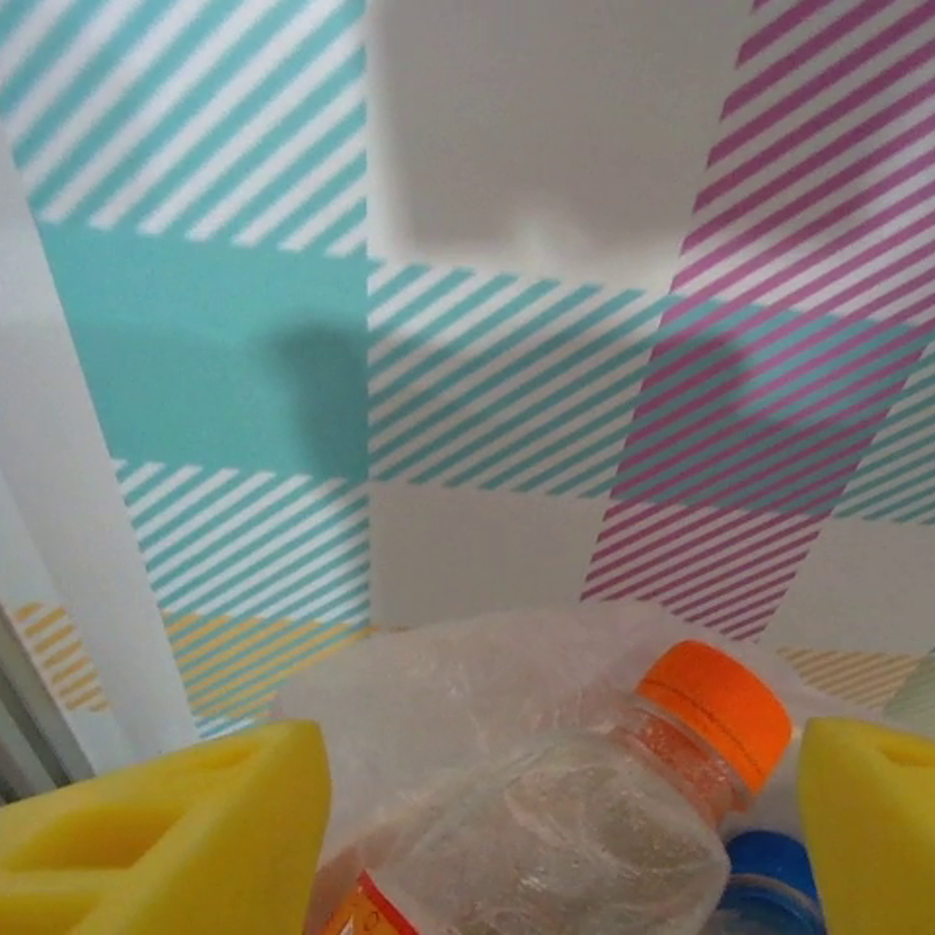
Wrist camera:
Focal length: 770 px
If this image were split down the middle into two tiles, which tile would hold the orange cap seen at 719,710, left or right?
Right.
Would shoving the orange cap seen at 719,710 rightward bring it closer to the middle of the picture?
No.
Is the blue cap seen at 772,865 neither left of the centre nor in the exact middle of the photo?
Yes.
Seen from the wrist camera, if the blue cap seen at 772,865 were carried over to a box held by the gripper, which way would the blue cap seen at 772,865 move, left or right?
Left.
